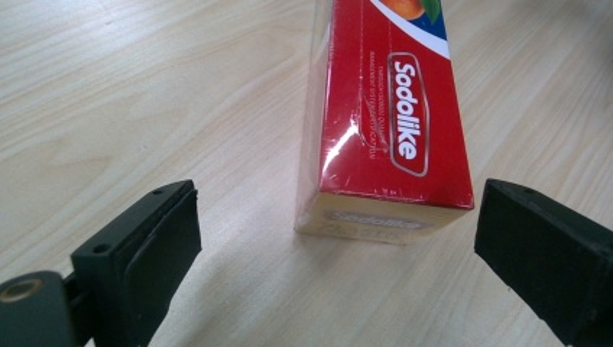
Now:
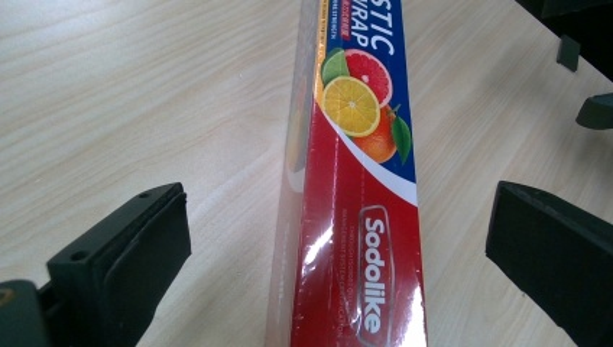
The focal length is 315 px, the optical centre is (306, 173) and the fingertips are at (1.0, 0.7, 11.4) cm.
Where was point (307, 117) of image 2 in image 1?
out of view
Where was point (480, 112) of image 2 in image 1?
[515, 29]
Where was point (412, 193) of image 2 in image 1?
[444, 48]
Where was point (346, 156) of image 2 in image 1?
[371, 9]
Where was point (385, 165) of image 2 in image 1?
[413, 22]
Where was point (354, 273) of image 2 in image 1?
[386, 105]
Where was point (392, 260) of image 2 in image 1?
[425, 100]
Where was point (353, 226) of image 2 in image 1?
[382, 66]
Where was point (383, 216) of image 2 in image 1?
[414, 62]
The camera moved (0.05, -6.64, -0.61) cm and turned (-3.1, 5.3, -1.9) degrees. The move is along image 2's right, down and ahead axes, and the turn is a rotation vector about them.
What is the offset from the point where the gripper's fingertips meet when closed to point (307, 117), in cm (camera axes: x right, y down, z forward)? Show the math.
In image 1: out of view, so can't triangulate
Estimated depth ≈ 14.5 cm
Right of the camera = (x − centre x) × depth ÷ focal length = (307 − 306) × 14.5 ÷ 315 = 0.0 cm
Down from the camera = (y − centre y) × depth ÷ focal length = (117 − 173) × 14.5 ÷ 315 = -2.6 cm
From the fingertips = (right, down, depth) − fingertips = (0.0, -2.6, 14.5) − (1.0, 0.7, 11.4) = (-1.0, -3.3, 3.1) cm
Would the fingertips close on that exact spot? no
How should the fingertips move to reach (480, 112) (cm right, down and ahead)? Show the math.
In image 1: (515, 29)
Lens distortion: small
With the camera's turn undone = (515, 29) rotated by (3.1, -5.3, 1.9) degrees = (485, 23)
Parallax in y = 23 − 112 = -89 px
Pixels from centre = 23 − 173 = -150 px
Depth = (focal length × move down − pixels from centre × move ahead) ÷ parallax = (315 × (-6.64) − (-150) × (-0.61)) ÷ (-89) = (-2091.6 − 91.5) ÷ (-89) = -2183.1 ÷ (-89) = 24.5 cm
Right of the camera = (x − centre x) × depth ÷ focal length = (480 − 306) × 24.5 ÷ 315 = 13.5 cm
Down from the camera = (y − centre y) × depth ÷ focal length = (112 − 173) × 24.5 ÷ 315 = -4.7 cm
From the fingertips = (right, down, depth) − fingertips = (13.5, -4.7, 24.5) − (1.0, 0.7, 11.4) = (12.5, -5.4, 13.1) cm
Would the fingertips close on that exact spot? no
